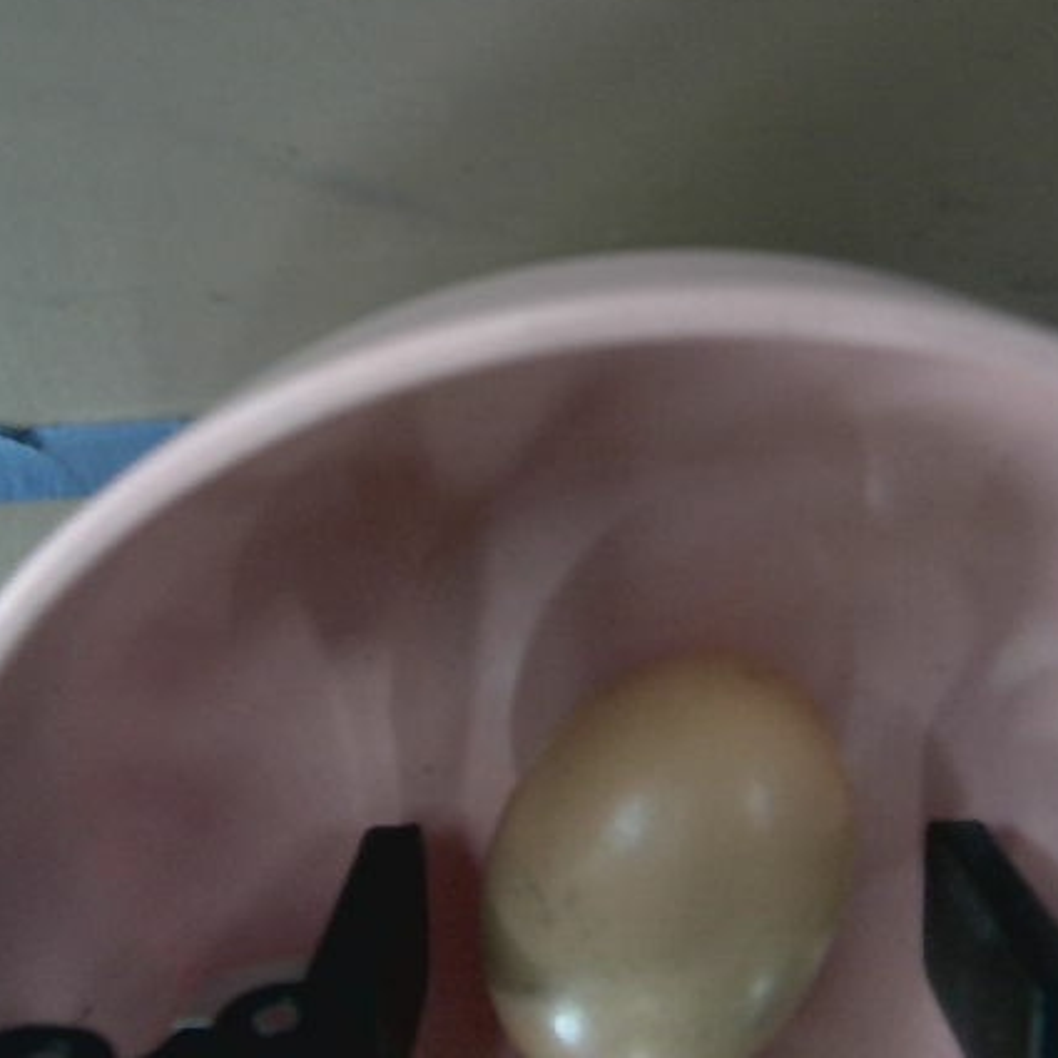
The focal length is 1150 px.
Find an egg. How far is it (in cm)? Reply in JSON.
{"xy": [670, 847], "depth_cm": 13.0}
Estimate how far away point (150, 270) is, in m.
0.126
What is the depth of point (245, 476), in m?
0.115
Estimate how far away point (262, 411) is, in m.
0.089
